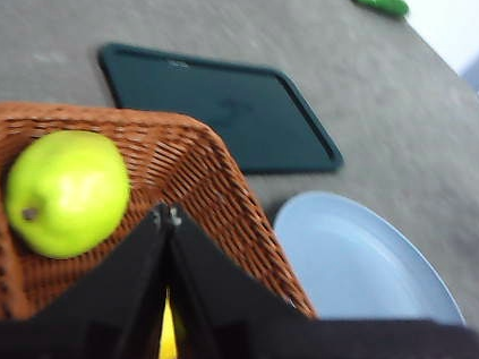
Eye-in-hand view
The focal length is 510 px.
If the gripper moved a little to the right in this view, would it get closer to the green apple?
no
In standard image coordinates, is the x value of the green apple less than half the image width?
yes
